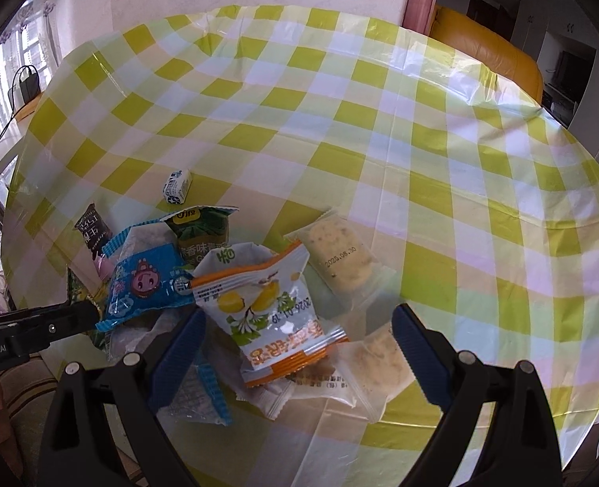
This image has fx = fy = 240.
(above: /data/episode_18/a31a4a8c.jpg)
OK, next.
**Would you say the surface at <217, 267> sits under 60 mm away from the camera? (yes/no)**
no

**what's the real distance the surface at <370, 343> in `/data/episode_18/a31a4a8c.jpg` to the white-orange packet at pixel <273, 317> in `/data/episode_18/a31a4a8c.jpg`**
My estimate is 58 mm.

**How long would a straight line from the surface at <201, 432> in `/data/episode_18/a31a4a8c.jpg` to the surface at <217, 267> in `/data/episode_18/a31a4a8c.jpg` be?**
~106 mm

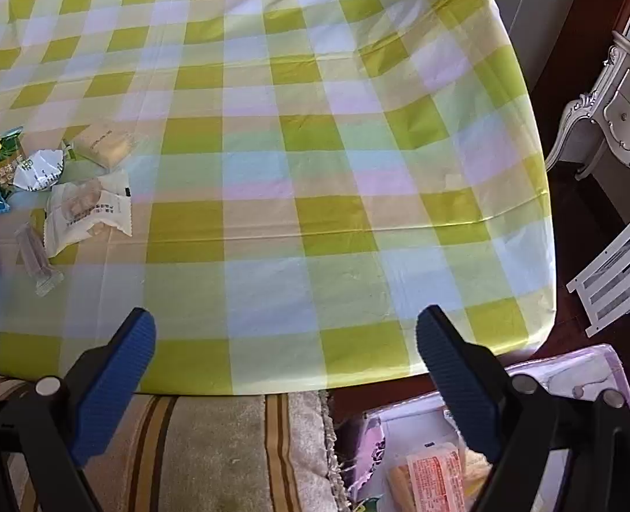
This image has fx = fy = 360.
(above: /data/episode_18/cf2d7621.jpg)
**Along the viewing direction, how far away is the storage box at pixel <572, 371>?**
Approximately 325 mm.

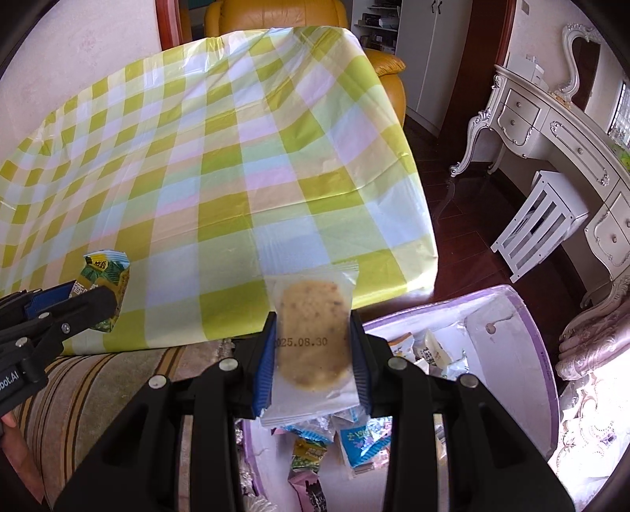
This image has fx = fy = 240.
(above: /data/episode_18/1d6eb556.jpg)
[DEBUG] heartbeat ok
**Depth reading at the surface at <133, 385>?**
120 mm or so.

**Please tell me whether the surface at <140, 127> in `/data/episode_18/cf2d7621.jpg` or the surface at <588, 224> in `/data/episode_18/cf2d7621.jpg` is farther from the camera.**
The surface at <588, 224> in `/data/episode_18/cf2d7621.jpg` is deeper.

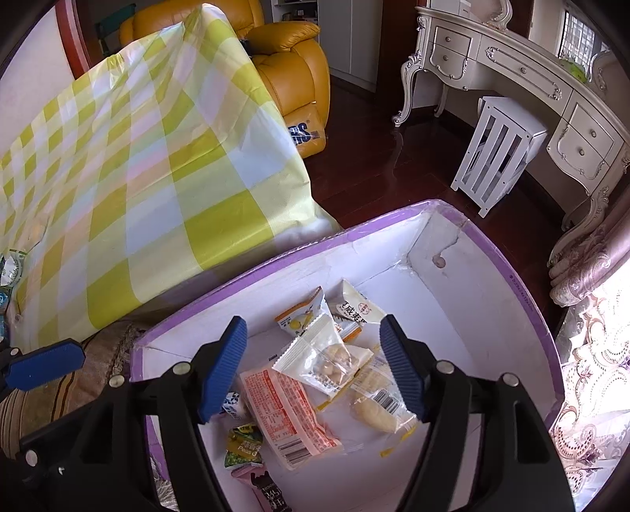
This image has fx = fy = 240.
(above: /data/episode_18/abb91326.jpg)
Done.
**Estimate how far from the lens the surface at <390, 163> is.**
I'd say 1077 mm.

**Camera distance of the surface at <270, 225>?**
I'd estimate 164 mm.

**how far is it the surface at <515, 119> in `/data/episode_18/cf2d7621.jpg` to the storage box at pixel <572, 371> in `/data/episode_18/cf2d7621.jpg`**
Around 293 mm.

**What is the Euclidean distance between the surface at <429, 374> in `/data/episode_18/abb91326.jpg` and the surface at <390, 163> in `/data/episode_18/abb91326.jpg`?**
My estimate is 1174 mm.

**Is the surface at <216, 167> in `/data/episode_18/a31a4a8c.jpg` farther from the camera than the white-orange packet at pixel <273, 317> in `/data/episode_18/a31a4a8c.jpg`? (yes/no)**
yes

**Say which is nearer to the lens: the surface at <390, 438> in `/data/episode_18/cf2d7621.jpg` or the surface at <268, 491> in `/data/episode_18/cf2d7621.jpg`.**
The surface at <268, 491> in `/data/episode_18/cf2d7621.jpg` is in front.

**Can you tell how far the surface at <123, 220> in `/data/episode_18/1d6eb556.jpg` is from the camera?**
The surface at <123, 220> in `/data/episode_18/1d6eb556.jpg` sits about 228 mm away.

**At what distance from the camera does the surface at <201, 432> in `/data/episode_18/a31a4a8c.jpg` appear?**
The depth is 106 mm.

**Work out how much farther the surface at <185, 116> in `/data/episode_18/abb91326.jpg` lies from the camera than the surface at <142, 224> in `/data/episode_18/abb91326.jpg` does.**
62 mm farther.

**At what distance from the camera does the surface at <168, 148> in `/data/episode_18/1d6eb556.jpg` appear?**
I'd say 313 mm.

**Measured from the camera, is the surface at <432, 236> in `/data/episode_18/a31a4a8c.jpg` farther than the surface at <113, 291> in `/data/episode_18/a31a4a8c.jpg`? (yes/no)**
yes

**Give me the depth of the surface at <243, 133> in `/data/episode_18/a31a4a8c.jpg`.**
The camera is 275 mm from the surface at <243, 133> in `/data/episode_18/a31a4a8c.jpg`.

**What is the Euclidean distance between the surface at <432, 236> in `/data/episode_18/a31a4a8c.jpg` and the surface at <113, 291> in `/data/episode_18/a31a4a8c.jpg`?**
approx 258 mm

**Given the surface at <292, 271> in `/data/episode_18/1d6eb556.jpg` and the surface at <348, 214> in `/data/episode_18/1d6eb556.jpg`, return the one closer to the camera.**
The surface at <292, 271> in `/data/episode_18/1d6eb556.jpg` is nearer.

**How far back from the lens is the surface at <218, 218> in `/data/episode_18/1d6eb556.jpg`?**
Roughly 227 mm from the viewpoint.

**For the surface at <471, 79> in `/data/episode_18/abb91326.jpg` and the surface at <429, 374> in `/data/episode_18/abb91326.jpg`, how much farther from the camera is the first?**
It's 619 mm deeper.

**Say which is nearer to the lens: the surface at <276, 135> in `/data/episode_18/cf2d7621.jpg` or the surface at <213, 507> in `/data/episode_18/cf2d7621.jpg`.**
The surface at <213, 507> in `/data/episode_18/cf2d7621.jpg` is closest.

